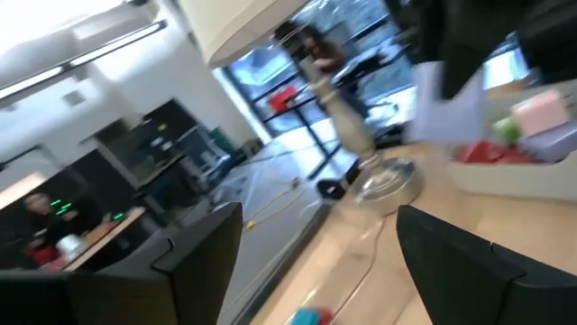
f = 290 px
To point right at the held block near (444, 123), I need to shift 4 inches to the right and 1 inch up.
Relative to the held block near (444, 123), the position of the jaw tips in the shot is lower.
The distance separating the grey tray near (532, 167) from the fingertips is 13 inches.
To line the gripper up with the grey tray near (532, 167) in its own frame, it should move 10 inches to the right and 2 inches down.
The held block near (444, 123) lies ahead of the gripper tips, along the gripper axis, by 4 inches.
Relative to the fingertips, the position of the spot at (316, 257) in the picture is lower.
